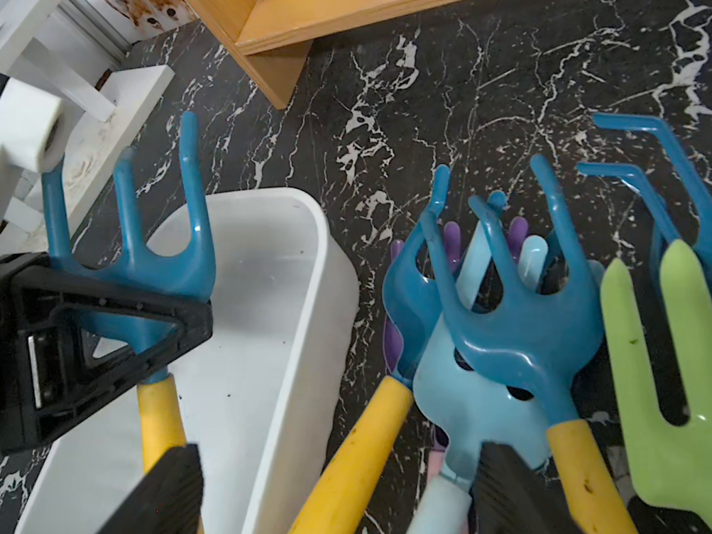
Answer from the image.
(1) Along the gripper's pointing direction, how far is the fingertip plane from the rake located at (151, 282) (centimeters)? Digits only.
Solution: 13.3
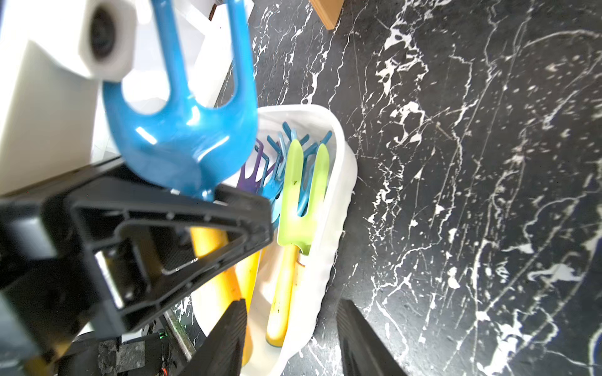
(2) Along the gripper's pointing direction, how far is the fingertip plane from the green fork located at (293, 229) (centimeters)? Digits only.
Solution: 10.0
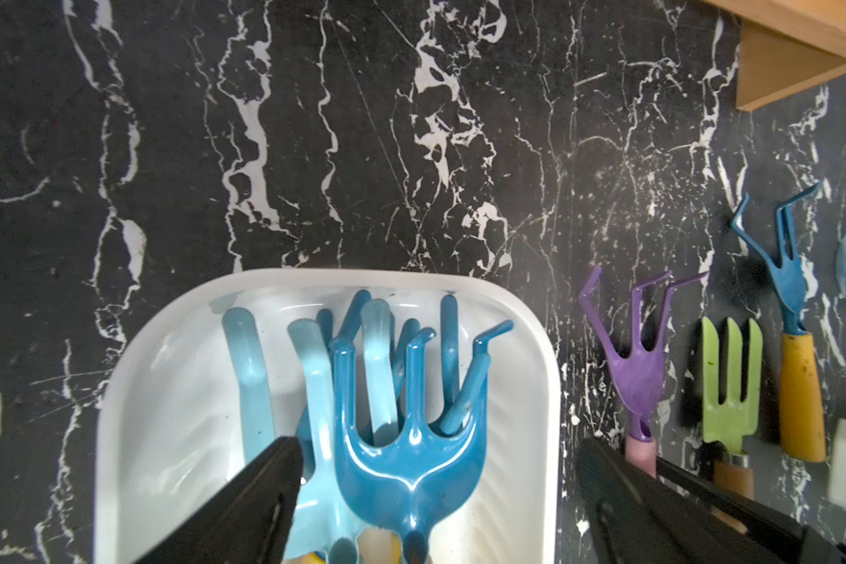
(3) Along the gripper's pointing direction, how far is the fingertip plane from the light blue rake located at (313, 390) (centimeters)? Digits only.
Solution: 3.0
